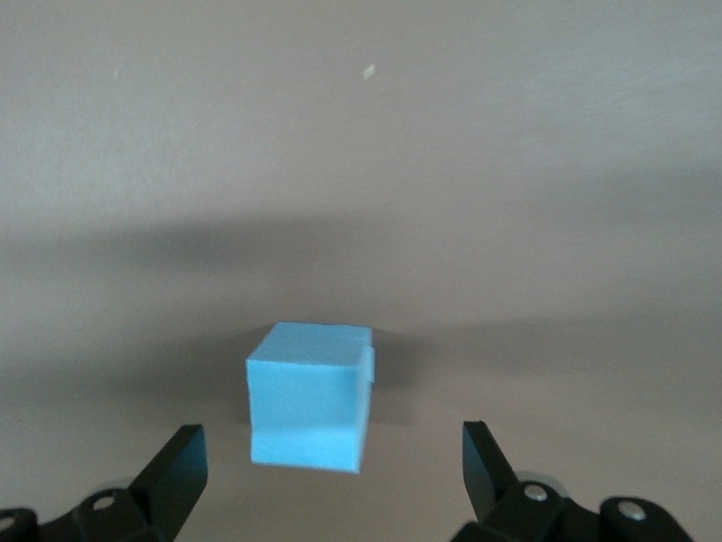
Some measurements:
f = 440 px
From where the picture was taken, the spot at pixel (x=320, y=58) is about 240 mm away.
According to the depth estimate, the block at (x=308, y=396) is 215 mm from the camera.
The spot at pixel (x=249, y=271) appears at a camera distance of 272 mm.
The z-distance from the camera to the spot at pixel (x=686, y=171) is 233 mm.
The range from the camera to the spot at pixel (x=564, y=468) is 281 mm.
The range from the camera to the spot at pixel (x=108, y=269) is 276 mm.
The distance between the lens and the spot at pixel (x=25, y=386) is 301 mm.
